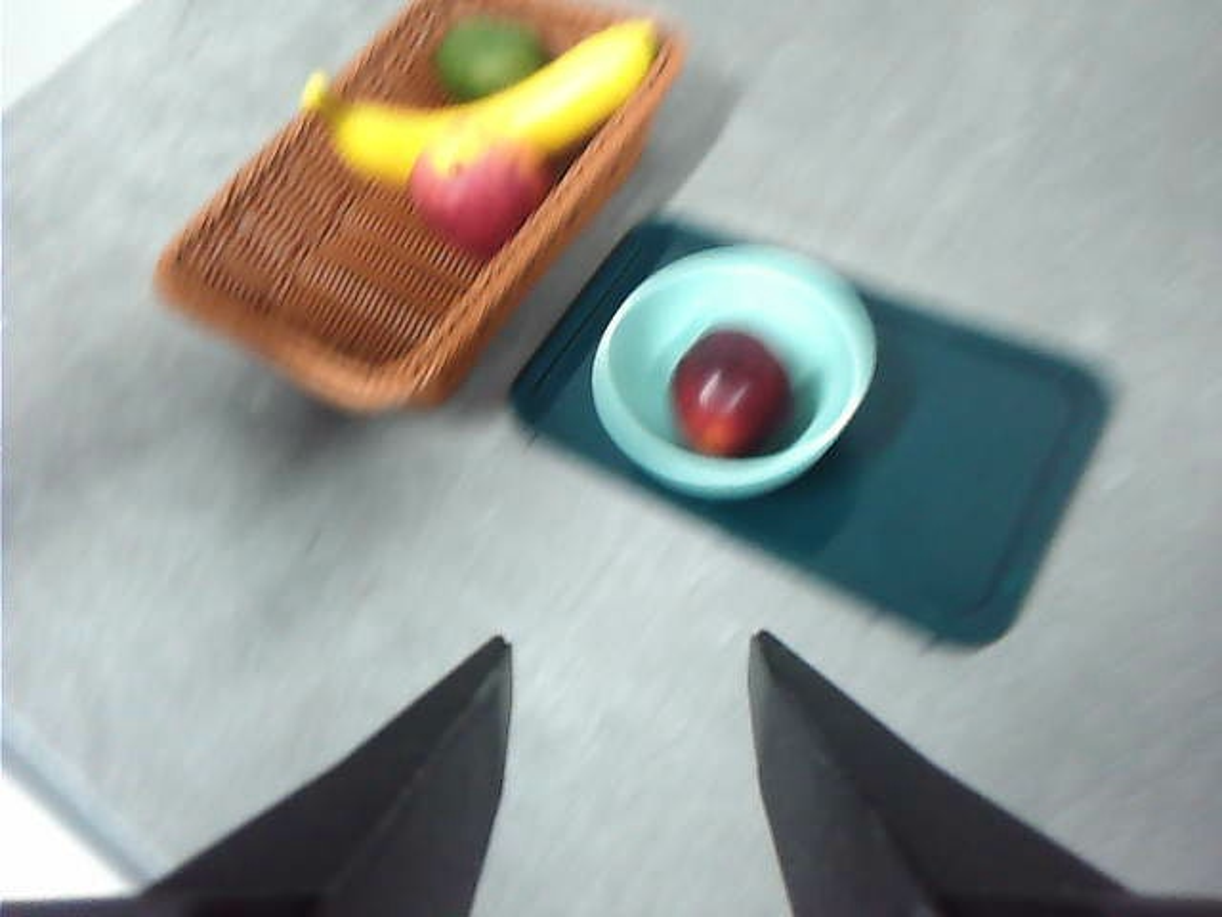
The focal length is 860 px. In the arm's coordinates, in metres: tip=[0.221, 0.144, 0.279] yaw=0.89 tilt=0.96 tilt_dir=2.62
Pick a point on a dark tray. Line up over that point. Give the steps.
Dark tray: pixel (976, 478)
Where the gripper would land: (765, 884)
Error right in the picture ≈ 0.110 m
Error up in the picture ≈ 0.166 m
Picture right, in the arm's axes = (cos(yaw), sin(yaw)) = (cos(0.89), sin(0.89)) = (0.629, 0.777)
Picture up, in the arm's axes = (-sin(yaw), cos(yaw)) = (-0.777, 0.629)
Move = error right × picture right + error up × picture up = 0.110 × (0.629, 0.777) + 0.166 × (-0.777, 0.629) = (-0.060, 0.190) m
New position = tip + move = (0.221, 0.144) + (-0.060, 0.190) = (0.161, 0.334) m
Length of the move = √((-0.060)² + 0.190²) = 0.199 m
Lined up before the move (within 0.02 m)? 0.199 ≥ 0.02, so no
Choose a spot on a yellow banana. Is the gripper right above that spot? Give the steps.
Yellow banana: pixel (516, 106)
Where the gripper would land: (765, 884)
Error right in the picture ≈ -0.105 m
Error up in the picture ≈ 0.393 m
Picture right, in the arm's axes = (cos(yaw), sin(yaw)) = (cos(0.89), sin(0.89)) = (0.629, 0.777)
Picture up, in the arm's axes = (-sin(yaw), cos(yaw)) = (-0.777, 0.629)
Move = error right × picture right + error up × picture up = -0.105 × (0.629, 0.777) + 0.393 × (-0.777, 0.629) = (-0.371, 0.166) m
New position = tip + move = (0.221, 0.144) + (-0.371, 0.166) = (-0.150, 0.310) m
Length of the move = √((-0.371)² + 0.166²) = 0.406 m
Lined up (within 0.02 m)? 0.406 ≥ 0.02, so no
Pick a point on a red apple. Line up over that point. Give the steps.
Red apple: pixel (478, 188)
Where the gripper would land: (765, 884)
Error right in the picture ≈ -0.117 m
Error up in the picture ≈ 0.318 m
Picture right, in the arm's axes = (cos(yaw), sin(yaw)) = (cos(0.89), sin(0.89)) = (0.629, 0.777)
Picture up, in the arm's axes = (-sin(yaw), cos(yaw)) = (-0.777, 0.629)
Move = error right × picture right + error up × picture up = -0.117 × (0.629, 0.777) + 0.318 × (-0.777, 0.629) = (-0.321, 0.109) m
New position = tip + move = (0.221, 0.144) + (-0.321, 0.109) = (-0.100, 0.253) m
Length of the move = √((-0.321)² + 0.109²) = 0.339 m
Lined up before the move (within 0.02 m)? 0.339 ≥ 0.02, so no
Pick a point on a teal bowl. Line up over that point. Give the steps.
Teal bowl: pixel (821, 327)
Where the gripper would land: (765, 884)
Error right in the picture ≈ 0.048 m
Error up in the picture ≈ 0.230 m
Picture right, in the arm's axes = (cos(yaw), sin(yaw)) = (cos(0.89), sin(0.89)) = (0.629, 0.777)
Picture up, in the arm's axes = (-sin(yaw), cos(yaw)) = (-0.777, 0.629)
Move = error right × picture right + error up × picture up = 0.048 × (0.629, 0.777) + 0.230 × (-0.777, 0.629) = (-0.149, 0.182) m
New position = tip + move = (0.221, 0.144) + (-0.149, 0.182) = (0.072, 0.326) m
Length of the move = √((-0.149)² + 0.182²) = 0.235 m
Lined up before the move (within 0.02 m)? 0.235 ≥ 0.02, so no
